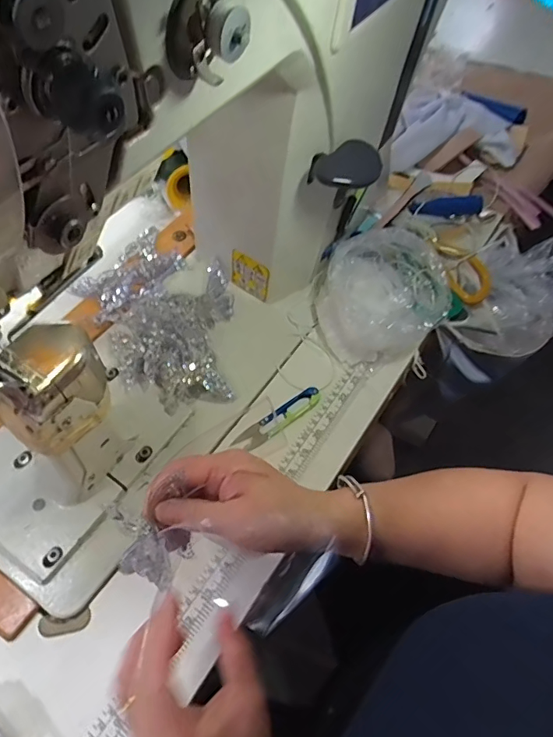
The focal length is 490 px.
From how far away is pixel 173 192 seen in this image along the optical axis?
654 mm

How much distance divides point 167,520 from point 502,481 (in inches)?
10.45

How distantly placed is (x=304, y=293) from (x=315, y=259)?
0.042m

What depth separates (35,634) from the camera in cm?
39.8

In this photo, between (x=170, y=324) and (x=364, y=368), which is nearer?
(x=170, y=324)

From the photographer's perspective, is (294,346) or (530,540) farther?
(294,346)

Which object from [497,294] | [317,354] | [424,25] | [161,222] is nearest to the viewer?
[424,25]

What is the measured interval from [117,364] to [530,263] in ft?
1.573

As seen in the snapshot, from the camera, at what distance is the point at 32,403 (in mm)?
314

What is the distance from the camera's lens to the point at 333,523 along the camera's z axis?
337 mm

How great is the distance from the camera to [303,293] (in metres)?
0.584

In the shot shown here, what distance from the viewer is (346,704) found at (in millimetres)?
454

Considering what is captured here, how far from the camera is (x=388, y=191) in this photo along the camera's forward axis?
694 mm

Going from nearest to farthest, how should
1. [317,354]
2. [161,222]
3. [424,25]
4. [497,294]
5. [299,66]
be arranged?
[299,66]
[424,25]
[317,354]
[497,294]
[161,222]

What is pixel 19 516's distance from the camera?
43.0 cm

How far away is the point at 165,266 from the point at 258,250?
0.128 meters

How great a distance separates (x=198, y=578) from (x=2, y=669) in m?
0.163

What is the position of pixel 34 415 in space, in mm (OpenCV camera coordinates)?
(-157, 31, 318)

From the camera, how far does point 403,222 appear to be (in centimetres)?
63.2

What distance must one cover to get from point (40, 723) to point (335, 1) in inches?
20.86

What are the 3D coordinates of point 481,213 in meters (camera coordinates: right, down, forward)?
(0.273, -0.206, 0.652)

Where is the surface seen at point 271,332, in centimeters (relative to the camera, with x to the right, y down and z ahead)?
(-0.6, -4.2, 56.5)
